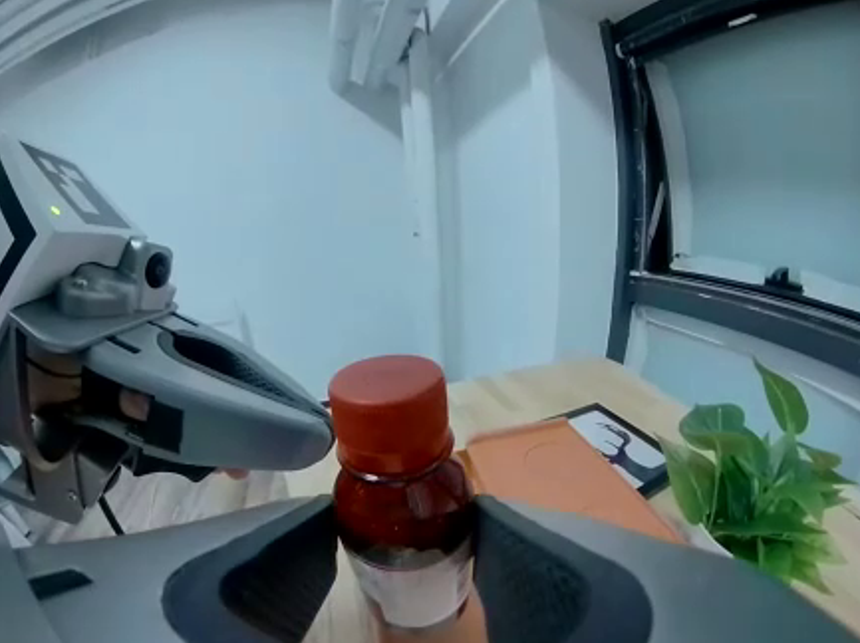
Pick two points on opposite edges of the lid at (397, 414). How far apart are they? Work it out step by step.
Real span ~ 3.3 cm
Edges: (334, 423), (446, 408)
Span in pixels = sqrt((446 - 334)**2 + (423 - 408)**2) = 113 px
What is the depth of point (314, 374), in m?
1.87
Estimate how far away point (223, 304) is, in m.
1.61
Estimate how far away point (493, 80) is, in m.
0.91
